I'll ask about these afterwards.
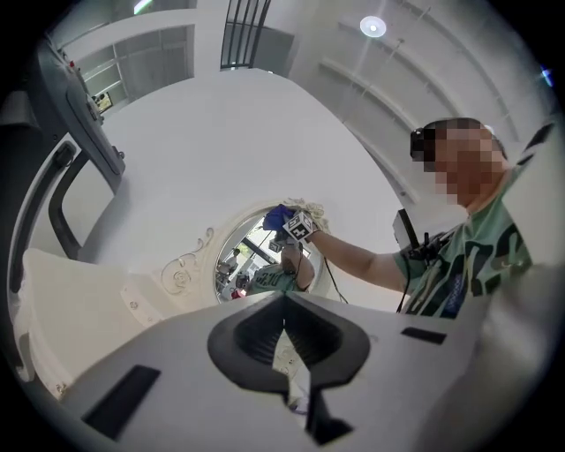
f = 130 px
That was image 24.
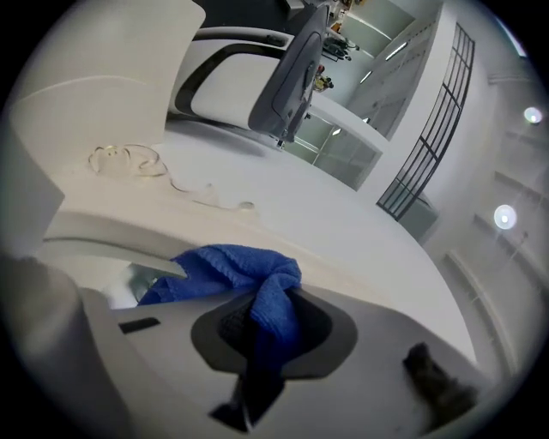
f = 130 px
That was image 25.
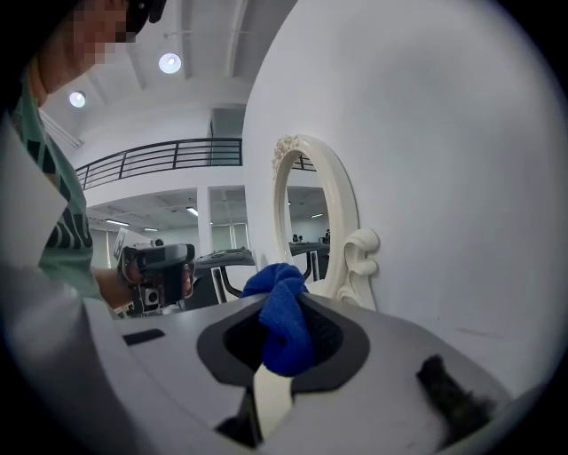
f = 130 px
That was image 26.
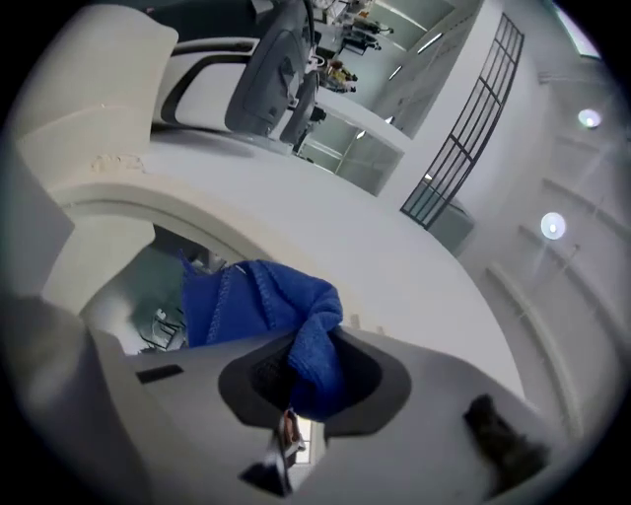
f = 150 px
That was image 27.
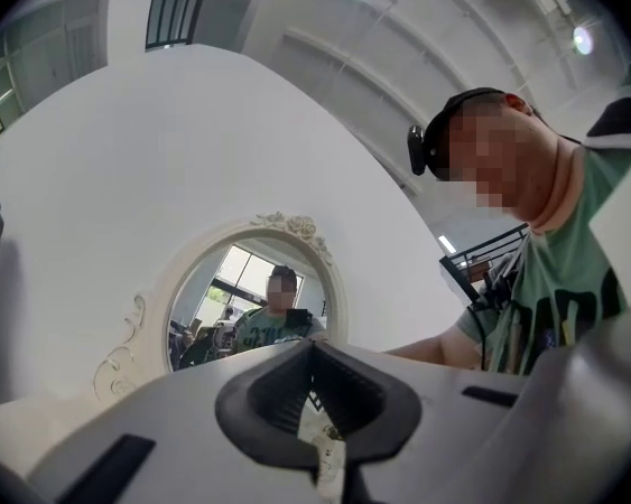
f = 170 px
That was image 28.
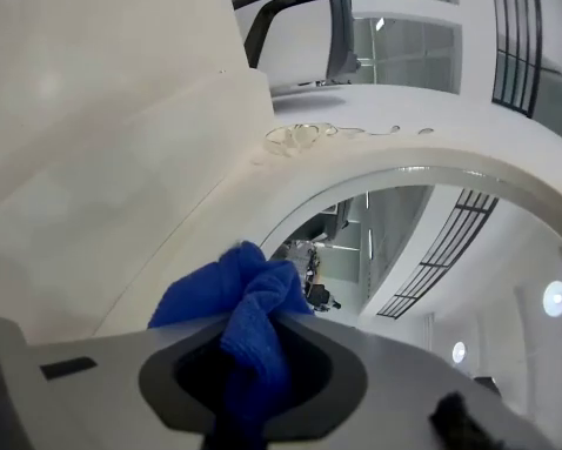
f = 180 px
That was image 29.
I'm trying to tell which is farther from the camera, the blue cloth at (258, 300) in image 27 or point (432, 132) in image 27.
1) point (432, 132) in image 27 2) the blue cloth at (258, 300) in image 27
1
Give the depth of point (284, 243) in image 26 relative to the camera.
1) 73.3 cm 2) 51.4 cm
1
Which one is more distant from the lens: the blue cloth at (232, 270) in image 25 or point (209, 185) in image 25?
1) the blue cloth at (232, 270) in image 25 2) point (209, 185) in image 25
2
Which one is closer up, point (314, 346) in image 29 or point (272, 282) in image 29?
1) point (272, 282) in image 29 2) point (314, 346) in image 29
2
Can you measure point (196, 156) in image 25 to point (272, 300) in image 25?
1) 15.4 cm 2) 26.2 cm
2
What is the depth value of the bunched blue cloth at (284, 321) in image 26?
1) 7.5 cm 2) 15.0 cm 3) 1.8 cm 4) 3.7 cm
1
